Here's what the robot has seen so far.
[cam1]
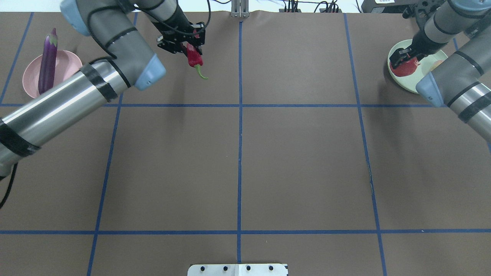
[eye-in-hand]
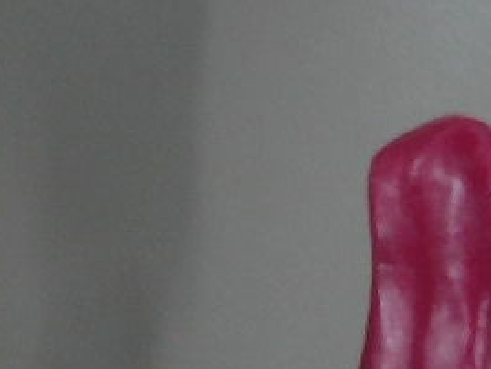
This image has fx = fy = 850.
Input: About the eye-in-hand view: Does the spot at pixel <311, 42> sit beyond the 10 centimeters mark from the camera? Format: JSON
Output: {"estimate": true}
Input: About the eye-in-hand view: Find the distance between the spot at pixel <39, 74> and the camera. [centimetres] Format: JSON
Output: {"estimate_cm": 27.2}
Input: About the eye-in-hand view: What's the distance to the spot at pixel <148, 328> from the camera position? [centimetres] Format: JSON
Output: {"estimate_cm": 27.5}
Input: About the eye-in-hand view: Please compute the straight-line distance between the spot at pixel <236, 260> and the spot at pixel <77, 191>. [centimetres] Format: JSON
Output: {"estimate_cm": 5.4}
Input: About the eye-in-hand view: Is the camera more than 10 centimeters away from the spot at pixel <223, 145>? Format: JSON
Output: {"estimate": true}
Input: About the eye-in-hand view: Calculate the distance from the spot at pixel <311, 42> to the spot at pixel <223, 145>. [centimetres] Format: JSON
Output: {"estimate_cm": 4.5}
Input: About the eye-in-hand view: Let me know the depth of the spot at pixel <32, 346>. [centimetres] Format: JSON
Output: {"estimate_cm": 27.2}
